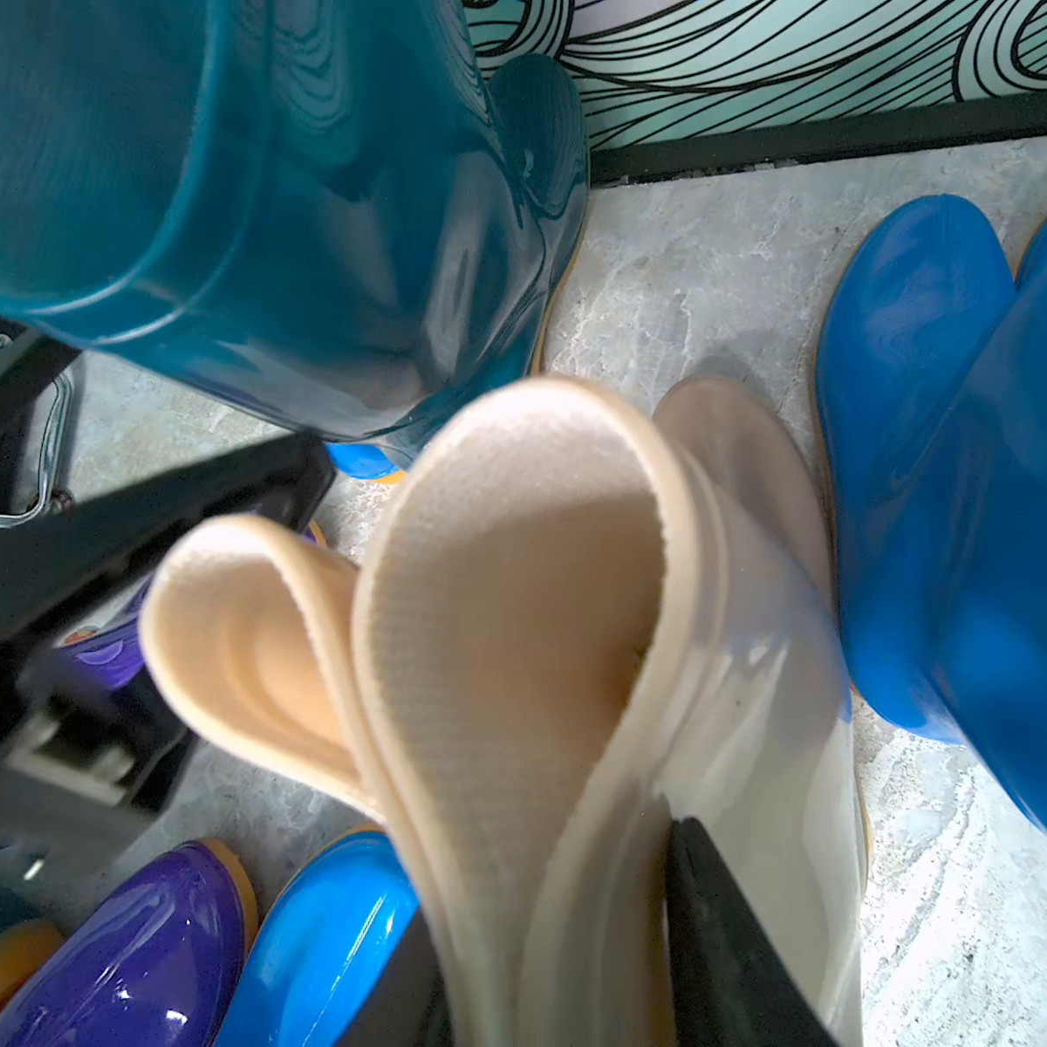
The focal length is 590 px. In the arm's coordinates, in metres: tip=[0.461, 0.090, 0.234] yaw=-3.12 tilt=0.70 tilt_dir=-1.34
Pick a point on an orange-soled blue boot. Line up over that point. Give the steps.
Orange-soled blue boot: pixel (337, 921)
Going straight down, the gripper lands at: (645, 718)
Gap right in the image: about -0.144 m
Gap up in the image: about -0.085 m
Image right, in the arm's axes = (cos(yaw), sin(yaw)) = (cos(-3.12), sin(-3.12)) = (-1.000, -0.022)
Image up, in the arm's axes = (-sin(yaw), cos(yaw)) = (0.022, -1.000)
Move = gap right * image right + gap up * image up = -0.144 * (-1.000, -0.022) + (-0.085) * (0.022, -1.000) = (0.142, 0.088) m
Target = tip + move = (0.461, 0.090) + (0.142, 0.088) = (0.603, 0.178) m
Distance to move = sqrt(0.142^2 + 0.088^2) = 0.167 m
Already lined up (within 0.02 m)? 0.167 >= 0.02, so no
